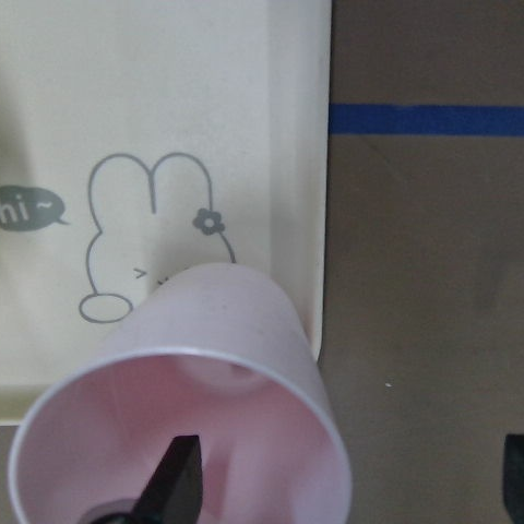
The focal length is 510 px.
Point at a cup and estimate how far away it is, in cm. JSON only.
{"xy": [263, 447], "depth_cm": 16.8}
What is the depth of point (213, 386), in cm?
20.3
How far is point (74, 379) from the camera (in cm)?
11.4
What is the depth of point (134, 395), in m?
0.168
